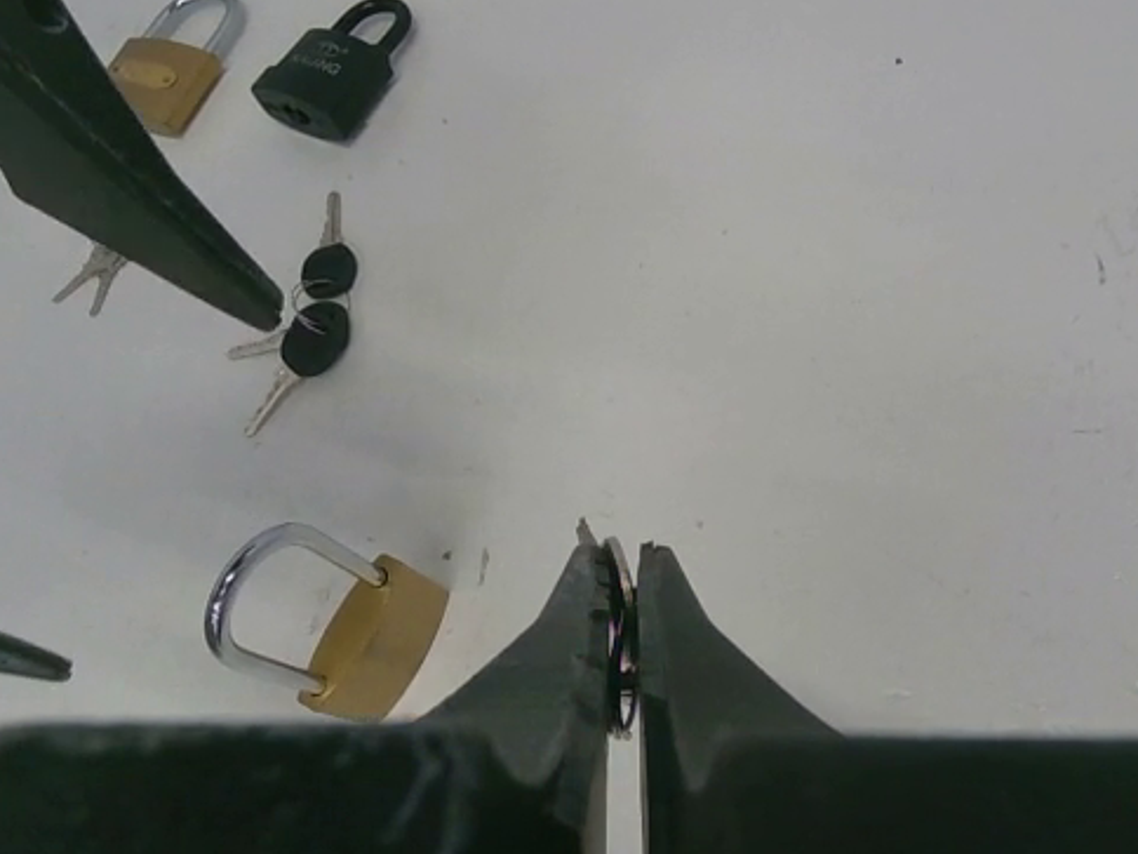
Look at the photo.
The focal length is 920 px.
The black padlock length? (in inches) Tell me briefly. I'd put the black padlock at 3.5 in.
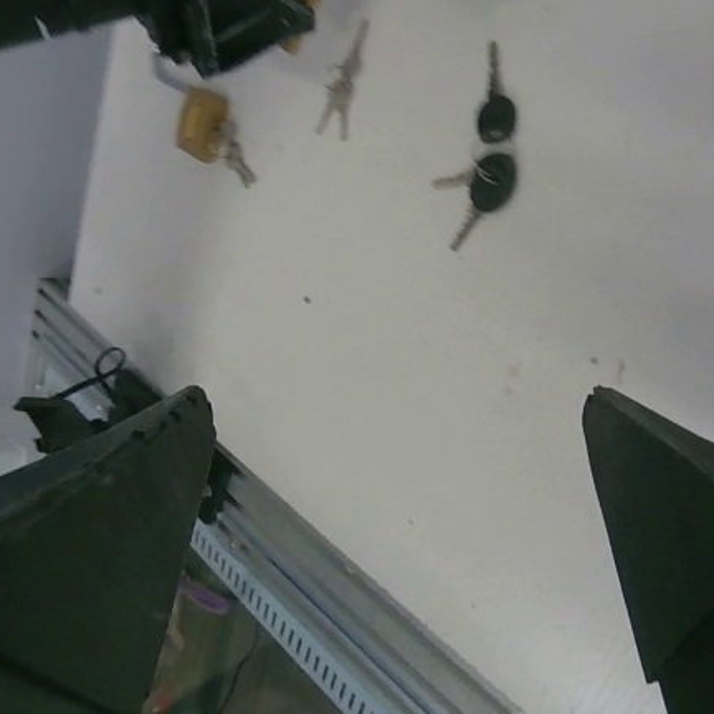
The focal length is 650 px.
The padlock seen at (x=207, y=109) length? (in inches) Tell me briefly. I'd put the padlock seen at (x=207, y=109) at 2.3 in.
